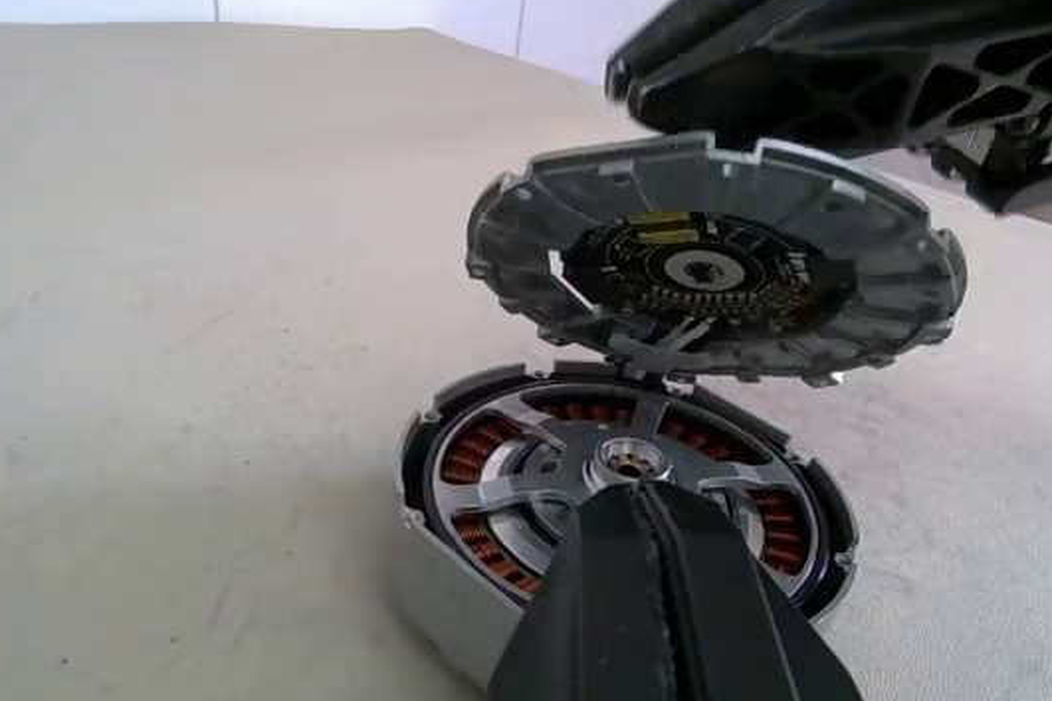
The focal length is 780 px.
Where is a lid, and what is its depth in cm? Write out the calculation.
Location: (680, 256)
Endpoints: (467, 245), (964, 267)
Size in pixels = sqrt((964 - 467)**2 + (267 - 245)**2) = 497 px
Physical size ~ 8.0 cm
Depth = focal length * physical size / size in pixels = 780 * 8.0 / 497 = 12.6 cm
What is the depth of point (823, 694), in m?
0.062
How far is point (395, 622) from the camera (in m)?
0.160
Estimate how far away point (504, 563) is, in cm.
13.0
